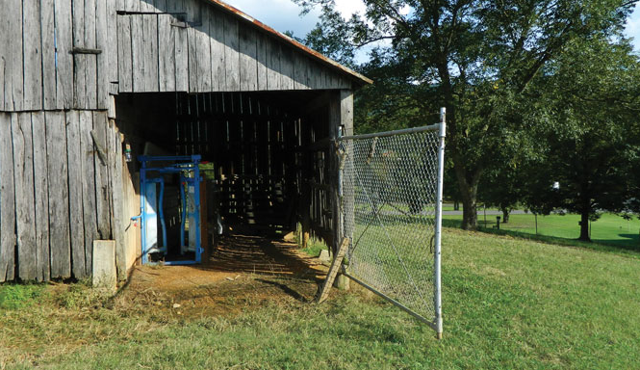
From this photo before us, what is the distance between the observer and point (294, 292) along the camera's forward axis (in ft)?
21.8

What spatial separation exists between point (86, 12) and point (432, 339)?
650cm

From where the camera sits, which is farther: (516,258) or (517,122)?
(517,122)

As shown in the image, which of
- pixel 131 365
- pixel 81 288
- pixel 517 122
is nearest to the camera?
pixel 131 365

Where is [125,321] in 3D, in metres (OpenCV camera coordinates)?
(-2.44, 1.71, 5.33)

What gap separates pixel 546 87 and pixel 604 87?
6.61 feet

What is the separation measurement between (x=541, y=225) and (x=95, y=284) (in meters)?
43.2

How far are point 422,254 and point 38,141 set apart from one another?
8.01 meters

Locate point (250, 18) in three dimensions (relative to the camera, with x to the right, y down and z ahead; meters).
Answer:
(-1.05, -2.51, 6.55)

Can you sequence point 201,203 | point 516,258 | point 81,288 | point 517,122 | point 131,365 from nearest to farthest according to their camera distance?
point 131,365 < point 81,288 < point 201,203 < point 516,258 < point 517,122

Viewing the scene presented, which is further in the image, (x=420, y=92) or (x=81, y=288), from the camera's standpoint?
(x=420, y=92)

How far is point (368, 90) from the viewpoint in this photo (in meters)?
17.5

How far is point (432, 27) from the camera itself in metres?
17.0

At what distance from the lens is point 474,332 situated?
514cm

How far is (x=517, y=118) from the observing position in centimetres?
1555

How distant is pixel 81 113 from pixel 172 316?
10.8ft

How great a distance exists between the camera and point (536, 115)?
15.1 metres

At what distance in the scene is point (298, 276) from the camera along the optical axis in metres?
7.63

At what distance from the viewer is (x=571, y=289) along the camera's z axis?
24.3ft

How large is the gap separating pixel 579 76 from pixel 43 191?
1656 cm

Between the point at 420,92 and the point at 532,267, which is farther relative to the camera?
the point at 420,92

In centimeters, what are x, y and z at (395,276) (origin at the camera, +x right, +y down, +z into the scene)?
(124, 151, 721)

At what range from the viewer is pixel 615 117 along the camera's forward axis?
17.6m
